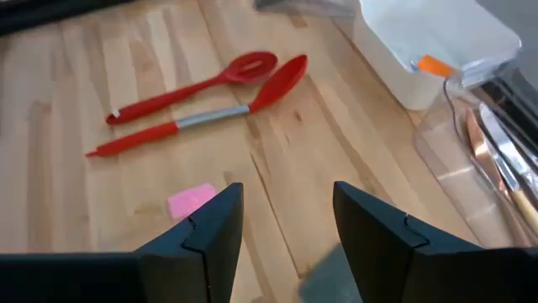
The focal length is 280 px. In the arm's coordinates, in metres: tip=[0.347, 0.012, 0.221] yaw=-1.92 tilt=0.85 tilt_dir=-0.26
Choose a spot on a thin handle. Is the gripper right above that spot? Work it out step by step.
Thin handle: pixel (135, 110)
Going straight down, the gripper lands at: (297, 259)
Error right in the image ≈ -0.226 m
Error up in the image ≈ 0.203 m
Image right, in the arm's axes = (cos(yaw), sin(yaw)) = (cos(-1.92), sin(-1.92)) = (-0.342, -0.940)
Image up, in the arm's axes = (-sin(yaw), cos(yaw)) = (0.940, -0.342)
Move = error right * image right + error up * image up = -0.226 * (-0.342, -0.940) + 0.203 * (0.940, -0.342) = (0.268, 0.143) m
Target = tip + move = (0.347, 0.012) + (0.268, 0.143) = (0.615, 0.155) m
Length of the move = sqrt(0.268^2 + 0.143^2) = 0.304 m
Lined up (within 0.02 m)? 0.304 >= 0.02, so no
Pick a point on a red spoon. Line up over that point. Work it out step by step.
Red spoon: pixel (253, 66)
Going straight down, the gripper lands at: (297, 259)
Error right in the image ≈ -0.054 m
Error up in the image ≈ 0.280 m
Image right, in the arm's axes = (cos(yaw), sin(yaw)) = (cos(-1.92), sin(-1.92)) = (-0.342, -0.940)
Image up, in the arm's axes = (-sin(yaw), cos(yaw)) = (0.940, -0.342)
Move = error right * image right + error up * image up = -0.054 * (-0.342, -0.940) + 0.280 * (0.940, -0.342) = (0.282, -0.045) m
Target = tip + move = (0.347, 0.012) + (0.282, -0.045) = (0.629, -0.033) m
Length of the move = sqrt(0.282^2 + (-0.045)^2) = 0.286 m
Lined up before the move (within 0.02 m)? 0.286 >= 0.02, so no
